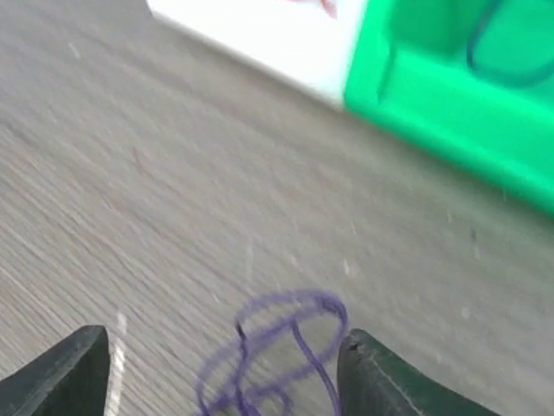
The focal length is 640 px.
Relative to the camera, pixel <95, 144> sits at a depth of 0.317 m.
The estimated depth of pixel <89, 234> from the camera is 0.290 m.
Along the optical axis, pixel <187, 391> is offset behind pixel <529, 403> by 0.033 m.
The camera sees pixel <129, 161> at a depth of 0.306 m.
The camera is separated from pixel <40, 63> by 0.364 m.
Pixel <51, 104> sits 0.342 m from the camera.
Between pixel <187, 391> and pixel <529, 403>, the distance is 0.119 m.
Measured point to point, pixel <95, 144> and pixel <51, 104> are 0.046 m apart.
